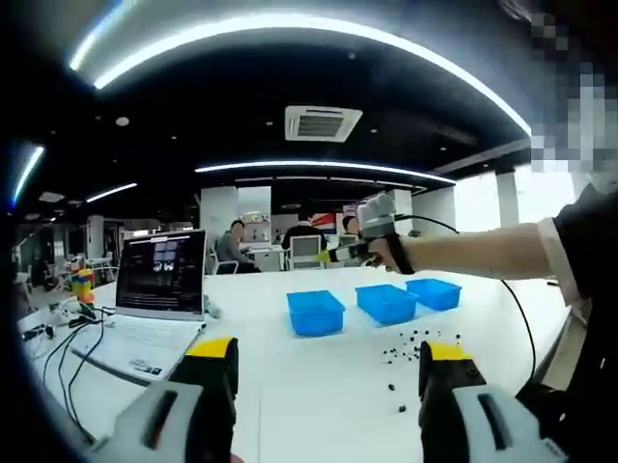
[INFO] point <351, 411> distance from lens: 0.19 meters.
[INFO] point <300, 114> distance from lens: 2.05 meters.
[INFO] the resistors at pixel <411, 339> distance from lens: 0.35 meters.
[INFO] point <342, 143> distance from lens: 3.10 meters.
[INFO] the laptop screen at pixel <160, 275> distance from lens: 0.42 meters.
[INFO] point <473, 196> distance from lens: 3.75 meters.
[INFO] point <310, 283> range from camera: 0.91 meters.
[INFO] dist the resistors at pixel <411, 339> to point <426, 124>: 3.10 meters.
